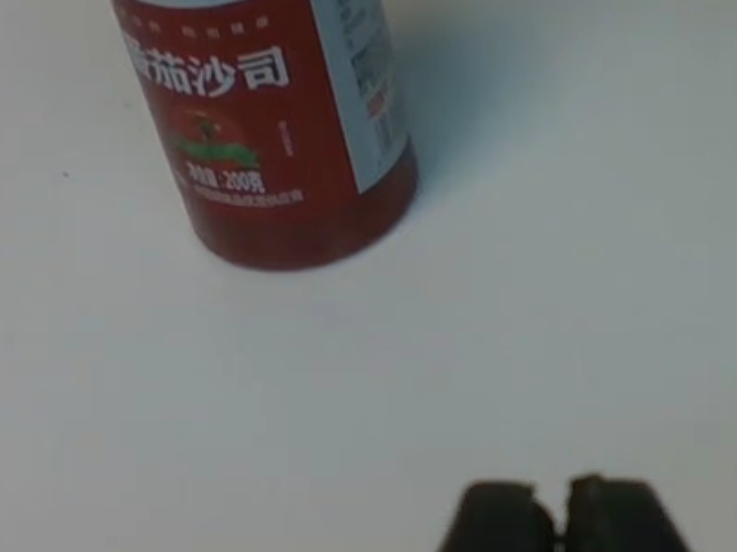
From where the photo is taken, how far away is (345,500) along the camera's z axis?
1.073 feet

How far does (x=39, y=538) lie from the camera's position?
0.336 metres

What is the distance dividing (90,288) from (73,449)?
0.048 m

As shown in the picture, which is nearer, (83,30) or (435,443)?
(435,443)

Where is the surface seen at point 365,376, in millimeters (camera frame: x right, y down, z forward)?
(0, 21, 349)

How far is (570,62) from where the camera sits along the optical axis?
0.411 meters

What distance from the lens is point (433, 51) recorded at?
42.6 centimetres

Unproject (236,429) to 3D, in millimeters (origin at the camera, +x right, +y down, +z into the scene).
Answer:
(-27, 32, 346)

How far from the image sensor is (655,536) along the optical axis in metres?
0.105

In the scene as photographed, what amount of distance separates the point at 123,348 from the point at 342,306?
49 mm

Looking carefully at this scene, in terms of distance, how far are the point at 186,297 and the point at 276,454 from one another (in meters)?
0.055

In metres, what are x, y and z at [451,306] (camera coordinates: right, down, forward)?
(0.018, 0.007, 0.359)

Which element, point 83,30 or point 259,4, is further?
point 83,30

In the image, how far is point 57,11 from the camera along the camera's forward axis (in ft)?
1.550

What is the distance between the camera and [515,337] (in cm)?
34.8

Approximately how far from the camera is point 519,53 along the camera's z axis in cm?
41.9

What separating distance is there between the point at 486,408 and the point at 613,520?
22.8 cm

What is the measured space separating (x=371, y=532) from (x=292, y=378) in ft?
0.151

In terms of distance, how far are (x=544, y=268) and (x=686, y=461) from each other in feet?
0.206

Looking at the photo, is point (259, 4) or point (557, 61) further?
point (557, 61)

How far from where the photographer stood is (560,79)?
40.8cm
